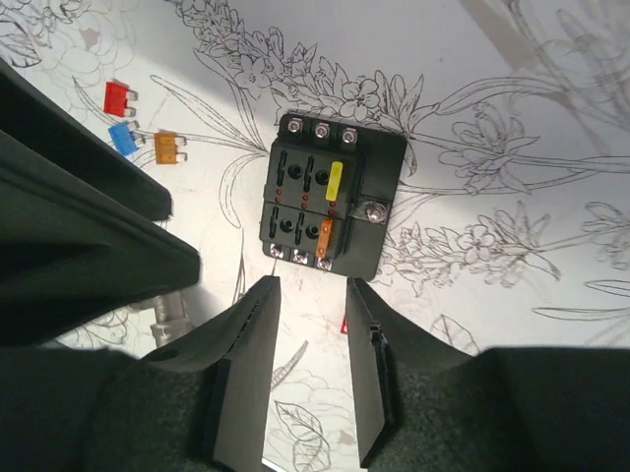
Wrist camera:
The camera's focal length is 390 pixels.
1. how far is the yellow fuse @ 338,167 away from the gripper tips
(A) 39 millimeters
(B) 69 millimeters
(B) 69 millimeters
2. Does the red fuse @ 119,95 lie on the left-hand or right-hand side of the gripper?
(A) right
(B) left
(B) left
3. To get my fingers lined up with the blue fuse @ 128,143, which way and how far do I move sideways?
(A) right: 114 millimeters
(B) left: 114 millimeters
(B) left: 114 millimeters
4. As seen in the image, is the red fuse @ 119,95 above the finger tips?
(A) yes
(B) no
(A) yes
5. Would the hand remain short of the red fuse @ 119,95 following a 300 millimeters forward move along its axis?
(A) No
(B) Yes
(A) No
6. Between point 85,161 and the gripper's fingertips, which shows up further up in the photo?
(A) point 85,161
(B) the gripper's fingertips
(A) point 85,161
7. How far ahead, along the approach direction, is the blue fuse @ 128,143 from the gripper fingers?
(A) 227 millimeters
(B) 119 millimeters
(B) 119 millimeters
